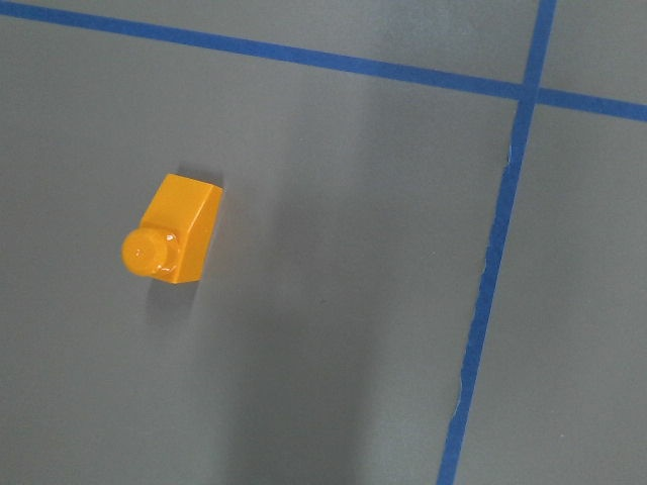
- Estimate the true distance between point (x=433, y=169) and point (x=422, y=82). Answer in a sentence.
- The segment joining point (x=433, y=169) and point (x=422, y=82) has a length of 56 millimeters.
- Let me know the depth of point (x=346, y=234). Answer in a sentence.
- From the viewpoint of this photo, point (x=346, y=234) is 298 millimeters away.
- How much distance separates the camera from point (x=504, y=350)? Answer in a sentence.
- The distance between the lens and point (x=504, y=350) is 286 millimeters.
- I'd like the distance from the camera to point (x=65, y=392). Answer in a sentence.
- The estimated depth of point (x=65, y=392) from the camera is 317 millimeters.
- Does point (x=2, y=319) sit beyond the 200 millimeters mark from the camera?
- Yep.
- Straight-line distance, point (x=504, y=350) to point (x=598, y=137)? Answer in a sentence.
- Between point (x=504, y=350) and point (x=598, y=137), the distance is 141 millimeters.
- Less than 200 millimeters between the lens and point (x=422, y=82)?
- Nope.
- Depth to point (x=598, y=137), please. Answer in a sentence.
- The photo places point (x=598, y=137) at a depth of 283 millimeters.
